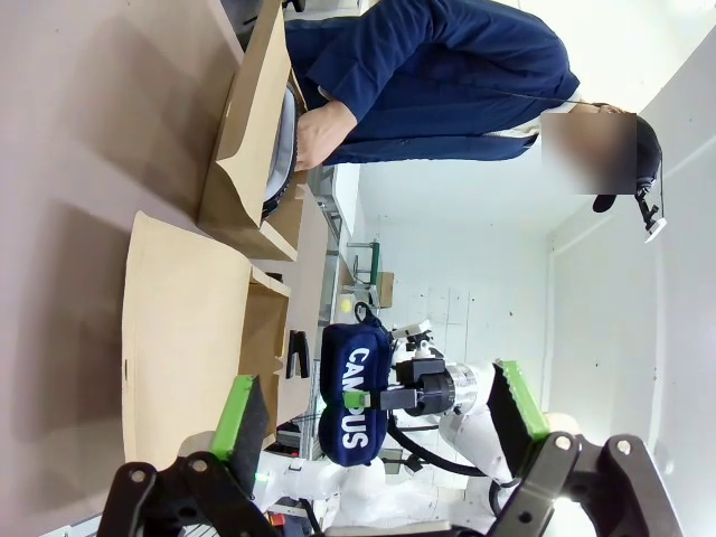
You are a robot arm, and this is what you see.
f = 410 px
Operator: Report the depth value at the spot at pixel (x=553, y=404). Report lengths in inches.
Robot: Approx. 138.7 in
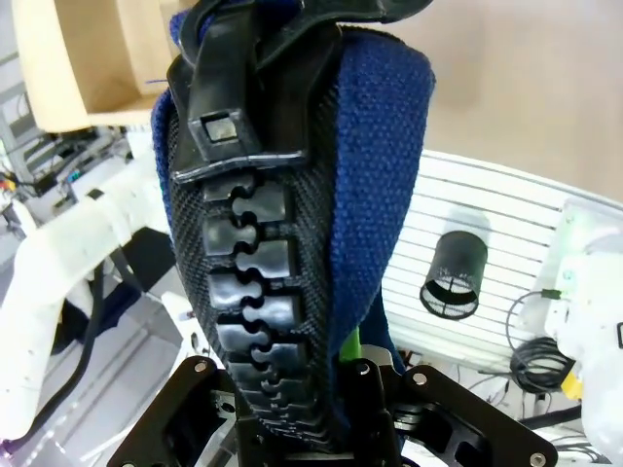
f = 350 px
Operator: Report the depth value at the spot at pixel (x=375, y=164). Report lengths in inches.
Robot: Approx. 2.5 in
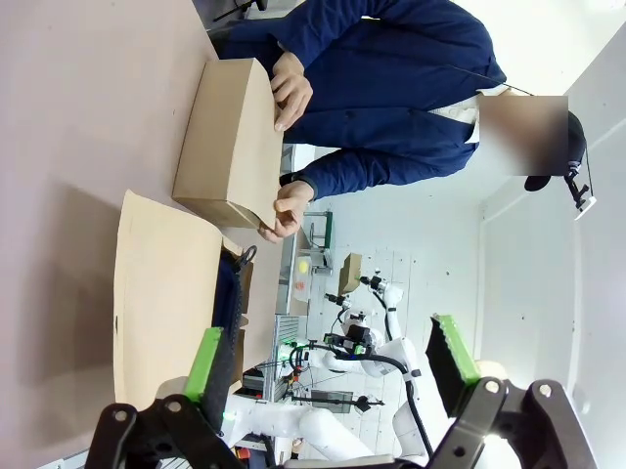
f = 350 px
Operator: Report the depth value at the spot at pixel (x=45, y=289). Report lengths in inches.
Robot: Approx. 10.0 in
